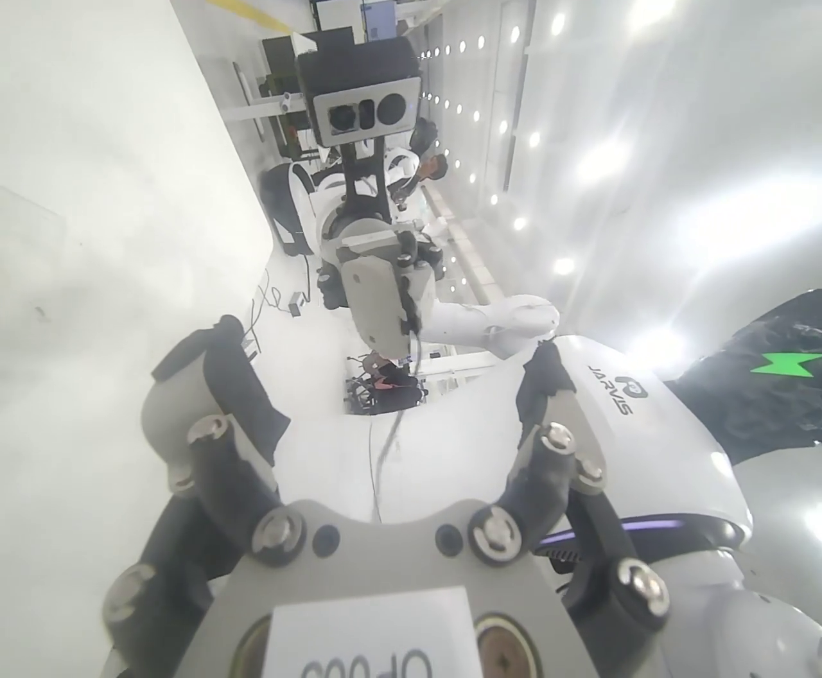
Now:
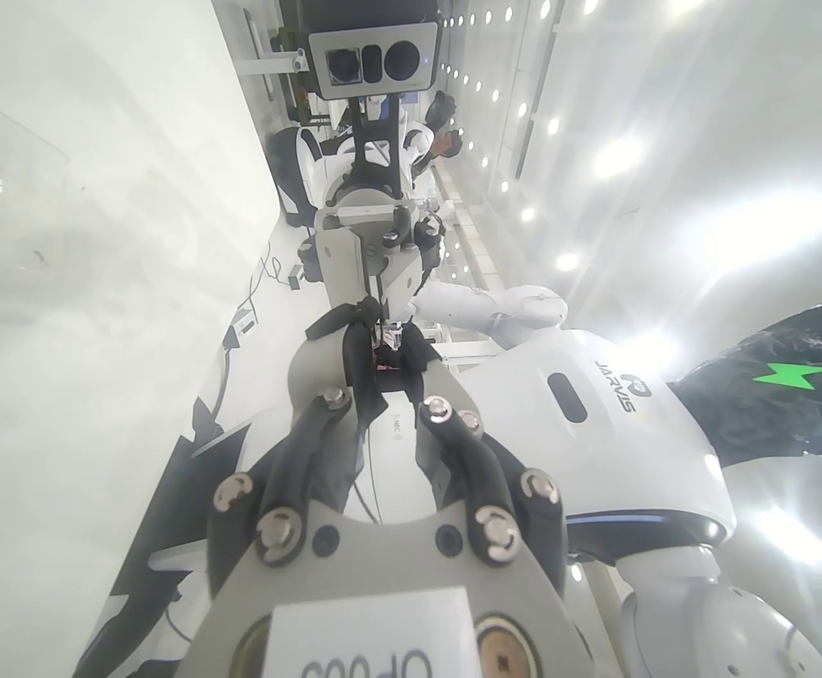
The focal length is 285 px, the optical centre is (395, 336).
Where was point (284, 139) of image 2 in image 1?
[276, 175]
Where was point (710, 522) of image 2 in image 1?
[725, 524]
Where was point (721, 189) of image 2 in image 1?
[707, 183]
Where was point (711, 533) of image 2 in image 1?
[728, 535]
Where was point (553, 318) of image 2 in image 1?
[545, 325]
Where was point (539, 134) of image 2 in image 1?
[522, 148]
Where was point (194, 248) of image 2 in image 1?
[189, 288]
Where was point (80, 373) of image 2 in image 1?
[80, 419]
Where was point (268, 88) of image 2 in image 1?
[259, 130]
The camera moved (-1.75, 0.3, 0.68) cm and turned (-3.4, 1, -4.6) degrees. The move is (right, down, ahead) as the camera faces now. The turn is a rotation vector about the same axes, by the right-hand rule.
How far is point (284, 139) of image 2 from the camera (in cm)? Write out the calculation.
Match in image 1: (276, 175)
Lens distortion: small
Corrected for the turn = (276, 175) rotated by (3.4, -1, 4.6) degrees = (280, 141)
Shift in x = 280 − 284 = -4 px, too small to triangulate
Estimated depth ≈ 199.0 cm
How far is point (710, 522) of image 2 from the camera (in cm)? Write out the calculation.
Match in image 1: (725, 524)
Lens distortion: small
Corrected for the turn = (725, 524) rotated by (3.4, -1, 4.6) degrees = (687, 521)
Shift in x = 687 − 710 = -23 px
Pixels from centre = 687 − 395 = 292 px
Depth = (focal length × move right − pixels from centre × move ahead) ÷ shift = (285 × (-1.75) − 292 × 0.68) ÷ (-23) = (-498.75 − 198.56) ÷ (-23) = -697.31 ÷ (-23) = 30.3 cm
